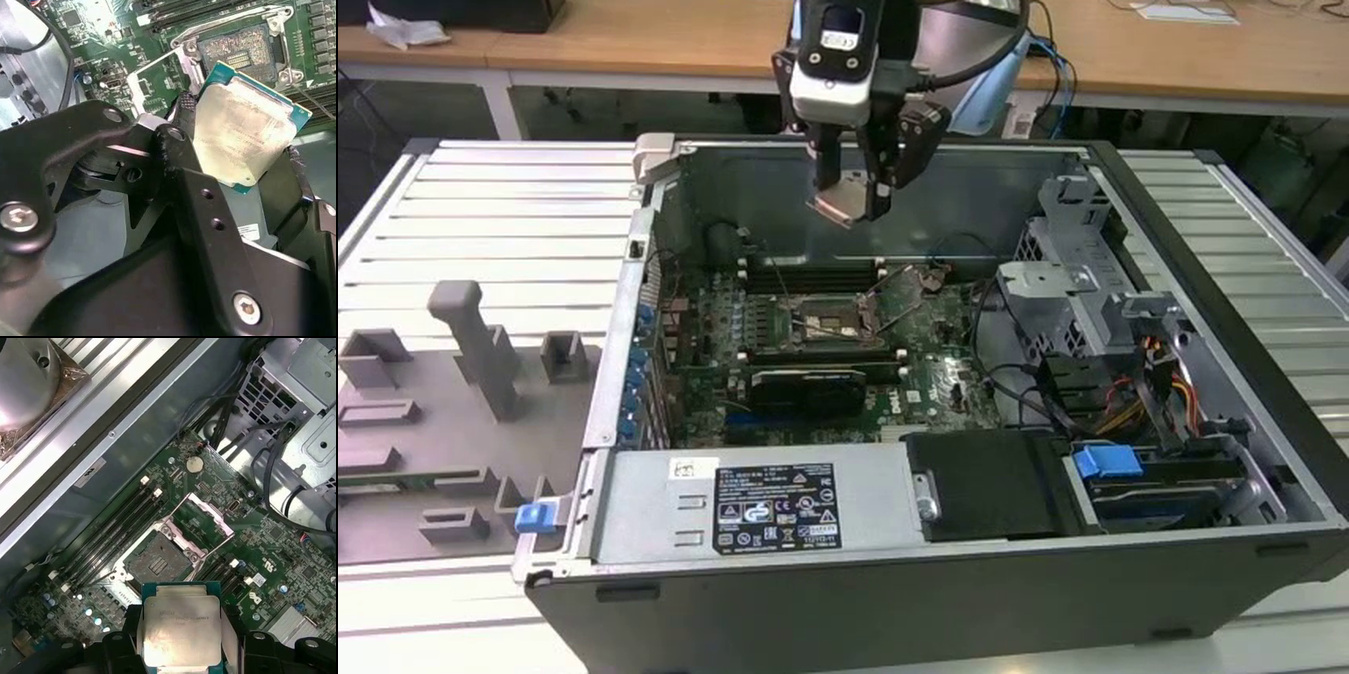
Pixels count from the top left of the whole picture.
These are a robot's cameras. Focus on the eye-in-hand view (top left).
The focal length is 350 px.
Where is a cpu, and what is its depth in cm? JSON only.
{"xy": [241, 132], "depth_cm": 14.4}
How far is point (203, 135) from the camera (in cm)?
14.6
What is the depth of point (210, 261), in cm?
6.7
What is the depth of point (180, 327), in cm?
6.0
